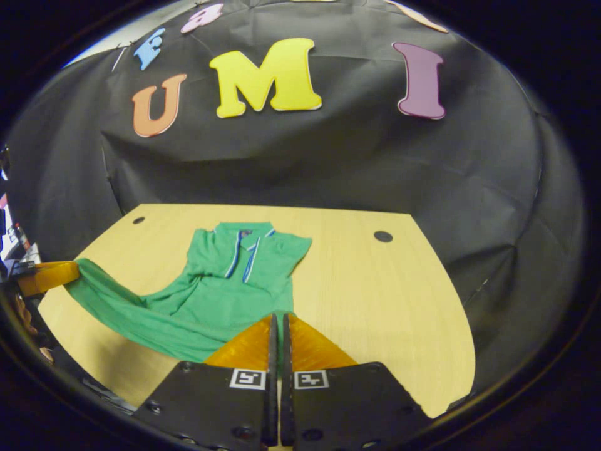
Find the distance between the green polo shirt near [230, 282] and the camera. Answer in cm. Return JSON.

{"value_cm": 37}

how much behind the point at [192, 326] is the point at [264, 284]
Answer in cm. Return JSON.

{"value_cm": 14}

I'm trying to figure out if the point at [134, 153] or the wooden table near [380, 294] is closer to the camera. Which? Return JSON.

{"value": "wooden table near [380, 294]"}

Give me the range from the camera to the point at [387, 220]. Answer in cm. Return JSON.

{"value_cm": 60}

How far is the point at [349, 230] from the wooden table near [380, 294], in cm? Return JSON.

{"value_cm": 24}

Kindly provide the distance between the point at [192, 326] and the green polo shirt near [230, 282]. Answer in cm. Return JSON.

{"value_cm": 15}

